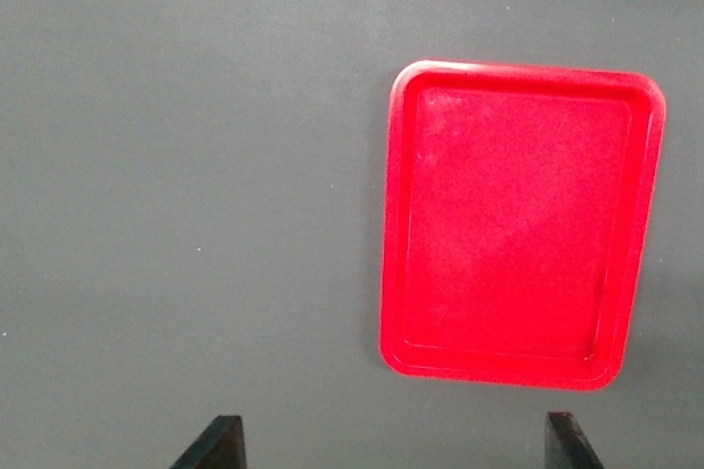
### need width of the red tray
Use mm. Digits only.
264

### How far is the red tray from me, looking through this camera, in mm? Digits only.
533

